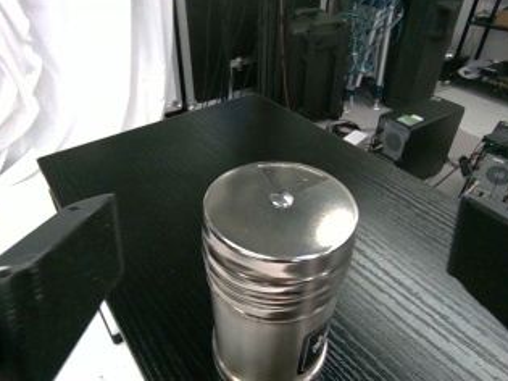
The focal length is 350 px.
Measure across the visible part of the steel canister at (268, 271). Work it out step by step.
Real size ≈ 3.5 cm
Edge pixels: (207, 271), (345, 271)
Size in pixels = 345 - 207 = 138 px
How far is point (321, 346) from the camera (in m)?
0.111
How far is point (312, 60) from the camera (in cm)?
185.4
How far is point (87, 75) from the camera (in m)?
1.587
